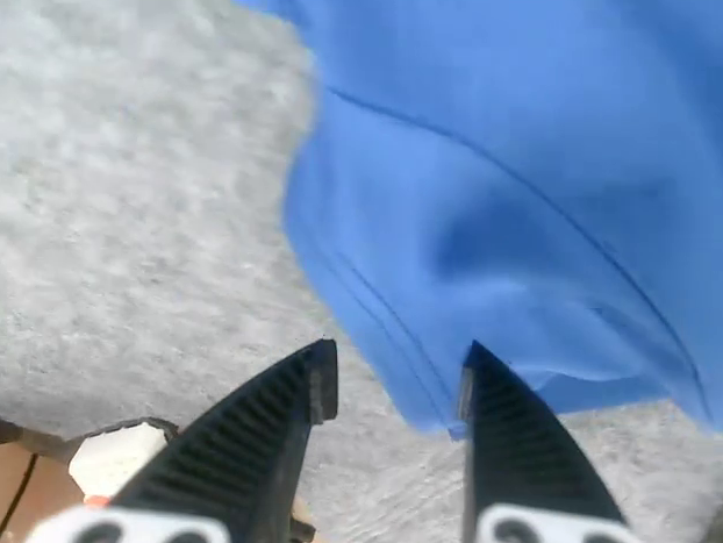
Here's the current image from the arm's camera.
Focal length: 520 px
Taking depth into account, what's the distance between the blue shirt at (512, 166) and the surface at (43, 121) (inches)? 5.1 inches
Depth check: which is nearer the camera, the surface at (83, 63) or the surface at (190, 237)? the surface at (83, 63)
Tell which is farther away: the surface at (444, 16) or the surface at (194, 92). the surface at (194, 92)
Estimate the distance that separates the surface at (194, 92) and the surface at (630, 70). Give it in inches. 4.0 inches
Of the blue shirt at (512, 166) and the surface at (178, 528), which is a longer way from the camera? the blue shirt at (512, 166)
please estimate depth for the surface at (630, 70)
Give it in inches. 4.3 inches
What distance is the surface at (43, 121) from the camera at (inches)? 5.9 inches
In three-dimensional space, how far apart are the surface at (190, 237) and the surface at (444, 16) (inches)? 3.9 inches
